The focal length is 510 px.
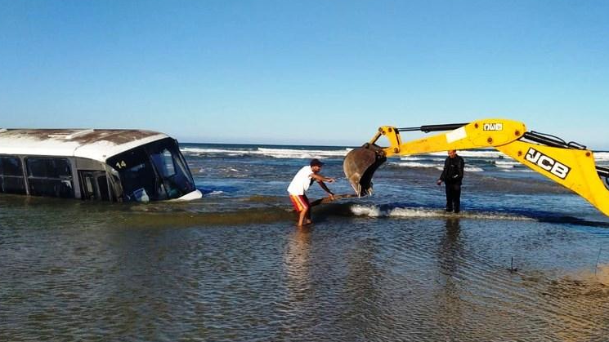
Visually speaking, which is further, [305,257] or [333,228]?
[333,228]

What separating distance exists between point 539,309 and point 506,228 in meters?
5.74

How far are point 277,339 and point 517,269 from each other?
13.8ft

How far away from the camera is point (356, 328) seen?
4780mm

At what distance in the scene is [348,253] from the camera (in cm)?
814

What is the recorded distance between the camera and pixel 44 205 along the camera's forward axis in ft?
43.9

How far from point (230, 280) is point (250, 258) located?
126 centimetres

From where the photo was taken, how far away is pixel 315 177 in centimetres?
1086

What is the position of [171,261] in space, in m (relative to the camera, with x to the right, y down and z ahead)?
(-1.91, 1.31, 7.53)

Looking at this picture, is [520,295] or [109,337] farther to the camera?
[520,295]

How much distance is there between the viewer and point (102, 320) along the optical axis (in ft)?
16.4

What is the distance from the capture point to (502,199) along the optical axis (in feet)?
55.7

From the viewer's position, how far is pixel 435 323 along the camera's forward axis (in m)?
4.90

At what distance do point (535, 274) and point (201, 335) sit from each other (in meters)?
4.68

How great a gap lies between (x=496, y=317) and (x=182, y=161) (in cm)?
1197

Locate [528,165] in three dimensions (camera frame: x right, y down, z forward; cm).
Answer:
(439, -11, 970)

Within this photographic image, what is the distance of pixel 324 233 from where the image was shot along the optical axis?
10.0m

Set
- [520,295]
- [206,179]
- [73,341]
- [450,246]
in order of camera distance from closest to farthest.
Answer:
1. [73,341]
2. [520,295]
3. [450,246]
4. [206,179]

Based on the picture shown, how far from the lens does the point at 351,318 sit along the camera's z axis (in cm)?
506

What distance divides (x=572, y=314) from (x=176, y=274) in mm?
4765

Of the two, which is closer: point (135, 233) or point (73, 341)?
point (73, 341)

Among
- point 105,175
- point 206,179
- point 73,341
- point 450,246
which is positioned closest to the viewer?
point 73,341

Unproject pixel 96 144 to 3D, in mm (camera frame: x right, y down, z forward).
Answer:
(-5497, -708, 14037)
